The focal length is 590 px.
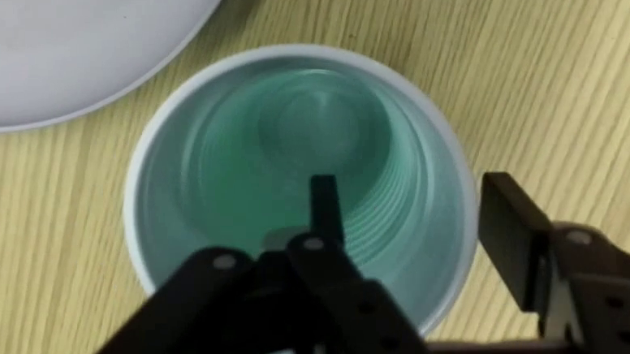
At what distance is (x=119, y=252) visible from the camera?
0.952 feet

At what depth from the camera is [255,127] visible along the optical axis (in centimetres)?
24.3

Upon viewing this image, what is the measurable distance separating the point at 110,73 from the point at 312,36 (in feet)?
0.296

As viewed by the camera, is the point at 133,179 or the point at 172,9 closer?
the point at 133,179

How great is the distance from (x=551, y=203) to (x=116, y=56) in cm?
20.6

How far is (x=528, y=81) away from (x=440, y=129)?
5.13 inches

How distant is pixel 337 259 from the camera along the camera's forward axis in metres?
0.118

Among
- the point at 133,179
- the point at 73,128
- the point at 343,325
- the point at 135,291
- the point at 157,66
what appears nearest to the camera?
the point at 343,325

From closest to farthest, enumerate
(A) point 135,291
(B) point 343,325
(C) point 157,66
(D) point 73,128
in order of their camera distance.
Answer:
(B) point 343,325 < (C) point 157,66 < (D) point 73,128 < (A) point 135,291

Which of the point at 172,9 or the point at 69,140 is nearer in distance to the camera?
the point at 172,9

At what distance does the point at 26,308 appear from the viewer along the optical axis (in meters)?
0.301

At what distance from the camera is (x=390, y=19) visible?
0.253 meters

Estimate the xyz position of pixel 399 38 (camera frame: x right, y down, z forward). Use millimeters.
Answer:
(36, -60, 255)

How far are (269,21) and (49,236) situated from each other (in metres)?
0.151

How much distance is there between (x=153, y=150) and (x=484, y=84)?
0.159 m

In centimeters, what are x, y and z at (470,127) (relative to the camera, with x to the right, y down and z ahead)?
(6.9, -2.2, 26.4)

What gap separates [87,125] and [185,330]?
200mm

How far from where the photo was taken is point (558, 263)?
11.7 centimetres

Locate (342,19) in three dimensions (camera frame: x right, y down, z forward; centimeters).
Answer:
(1.2, -6.8, 25.4)

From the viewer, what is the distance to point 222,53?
0.260 meters

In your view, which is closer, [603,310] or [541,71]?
[603,310]

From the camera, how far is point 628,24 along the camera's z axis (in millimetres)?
249

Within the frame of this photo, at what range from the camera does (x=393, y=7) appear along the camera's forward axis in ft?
0.825
